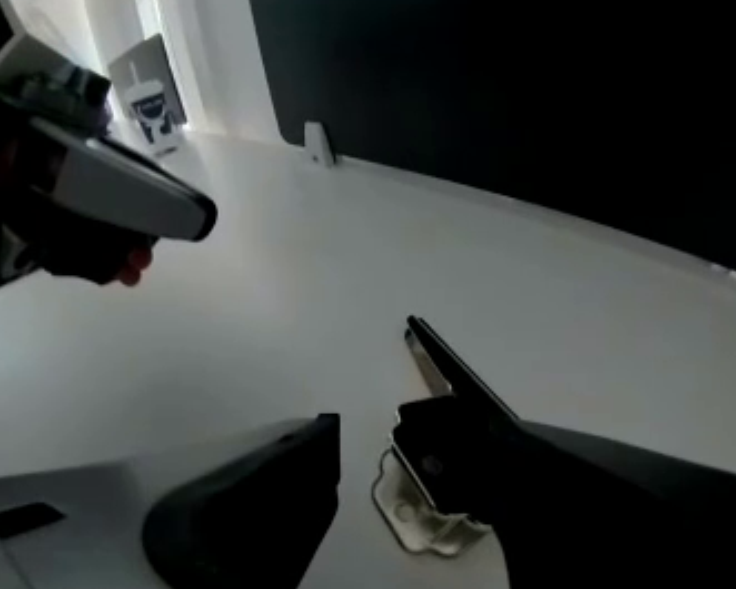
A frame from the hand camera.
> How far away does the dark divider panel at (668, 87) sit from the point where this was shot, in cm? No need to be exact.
15 cm
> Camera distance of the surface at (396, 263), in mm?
275 mm
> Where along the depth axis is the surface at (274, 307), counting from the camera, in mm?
256 mm
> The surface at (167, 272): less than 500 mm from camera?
yes
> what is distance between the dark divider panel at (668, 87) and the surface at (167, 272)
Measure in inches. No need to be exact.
18 in
